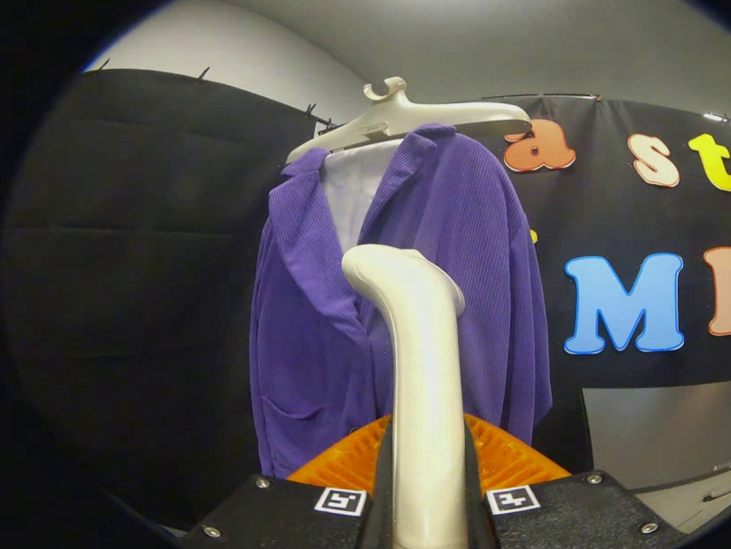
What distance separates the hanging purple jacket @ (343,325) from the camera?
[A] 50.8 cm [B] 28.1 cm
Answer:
[B] 28.1 cm
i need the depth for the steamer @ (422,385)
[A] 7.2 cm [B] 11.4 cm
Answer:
[B] 11.4 cm
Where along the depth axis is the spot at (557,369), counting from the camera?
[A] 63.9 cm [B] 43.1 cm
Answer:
[A] 63.9 cm
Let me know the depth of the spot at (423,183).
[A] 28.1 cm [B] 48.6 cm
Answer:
[A] 28.1 cm
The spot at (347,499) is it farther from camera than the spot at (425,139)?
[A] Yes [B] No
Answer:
[B] No
